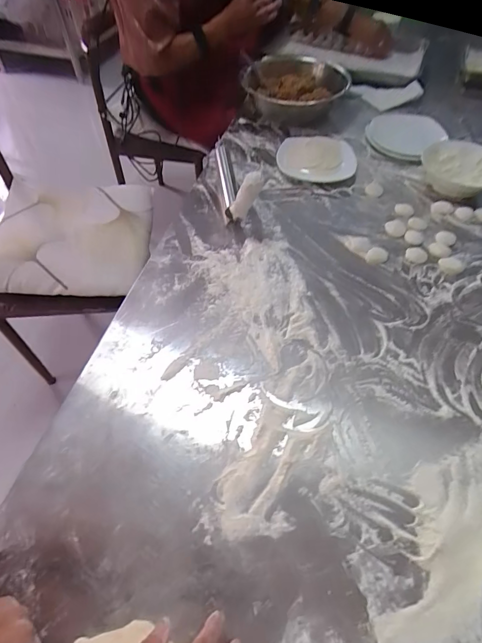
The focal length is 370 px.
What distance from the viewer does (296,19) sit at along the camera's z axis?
1277 mm

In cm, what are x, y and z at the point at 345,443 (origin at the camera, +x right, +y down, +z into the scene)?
(14.2, 16.6, 50.0)

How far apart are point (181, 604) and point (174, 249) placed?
560mm

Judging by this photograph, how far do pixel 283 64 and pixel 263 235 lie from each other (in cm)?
64.5

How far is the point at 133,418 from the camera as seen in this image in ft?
1.713

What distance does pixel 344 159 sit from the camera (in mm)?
863

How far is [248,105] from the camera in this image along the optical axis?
42.27 inches

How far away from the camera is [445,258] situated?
0.705 metres

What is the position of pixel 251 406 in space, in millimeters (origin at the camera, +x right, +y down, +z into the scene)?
(15, 123, 529)

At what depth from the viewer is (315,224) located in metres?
0.760

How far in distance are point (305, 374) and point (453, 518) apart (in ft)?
0.828

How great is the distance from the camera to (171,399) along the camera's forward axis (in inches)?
21.23

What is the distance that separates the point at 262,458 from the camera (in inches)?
19.12

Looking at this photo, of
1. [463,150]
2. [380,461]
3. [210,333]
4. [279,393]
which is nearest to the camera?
[380,461]

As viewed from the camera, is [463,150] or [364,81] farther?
[364,81]

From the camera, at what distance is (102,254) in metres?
0.908

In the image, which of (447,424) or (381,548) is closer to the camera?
(381,548)

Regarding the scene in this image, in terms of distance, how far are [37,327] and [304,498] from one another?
3.335ft

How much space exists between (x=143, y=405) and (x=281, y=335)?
0.242 m

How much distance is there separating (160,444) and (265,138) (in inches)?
31.99

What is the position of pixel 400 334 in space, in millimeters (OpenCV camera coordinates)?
(263, 22, 606)

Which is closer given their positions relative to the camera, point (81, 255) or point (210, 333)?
point (210, 333)

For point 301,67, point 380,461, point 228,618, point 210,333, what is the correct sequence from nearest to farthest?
point 228,618 < point 380,461 < point 210,333 < point 301,67
